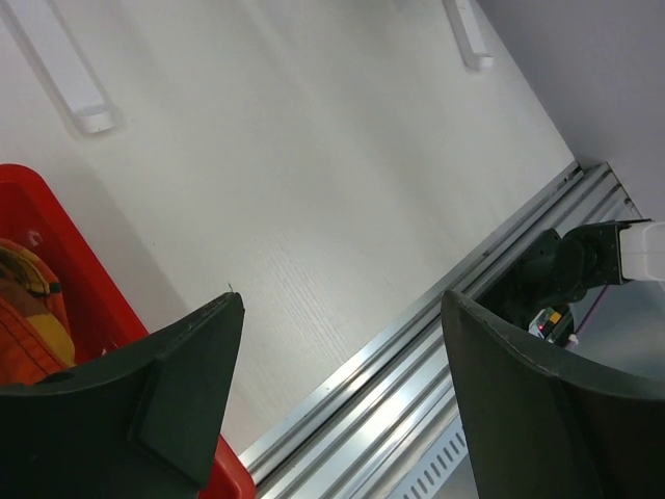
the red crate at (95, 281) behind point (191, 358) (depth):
171 millimeters
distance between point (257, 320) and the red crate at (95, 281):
152 millimeters
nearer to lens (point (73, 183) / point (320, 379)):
point (73, 183)
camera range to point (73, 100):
345 millimeters
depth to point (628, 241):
395 millimeters
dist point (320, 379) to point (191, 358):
318 millimeters
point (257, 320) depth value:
388 millimeters
